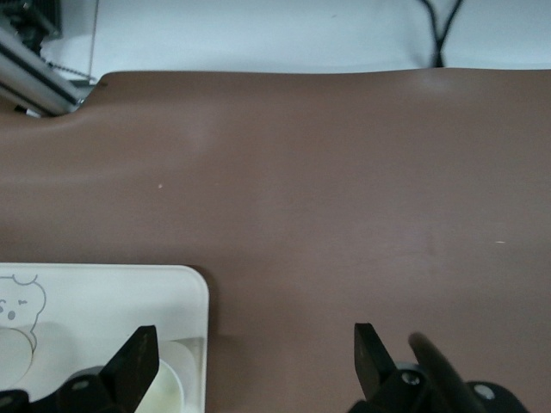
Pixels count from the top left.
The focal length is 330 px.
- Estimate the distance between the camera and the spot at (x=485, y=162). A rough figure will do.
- 373 mm
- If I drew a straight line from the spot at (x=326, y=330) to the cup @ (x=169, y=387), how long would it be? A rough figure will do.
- 166 mm
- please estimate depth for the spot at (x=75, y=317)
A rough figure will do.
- 359 mm
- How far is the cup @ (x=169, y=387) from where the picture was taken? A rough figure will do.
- 317 mm
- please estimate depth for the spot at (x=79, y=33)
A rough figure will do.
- 415 mm
